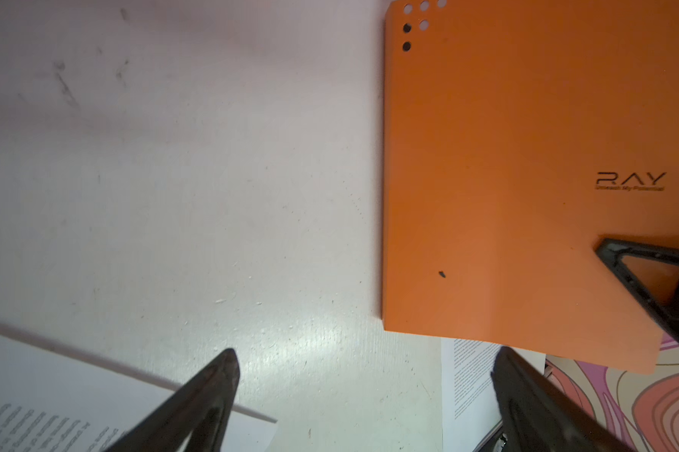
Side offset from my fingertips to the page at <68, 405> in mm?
176 mm to the left
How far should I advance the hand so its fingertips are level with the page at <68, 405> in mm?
31 mm
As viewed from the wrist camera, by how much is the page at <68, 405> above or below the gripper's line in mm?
74 mm down
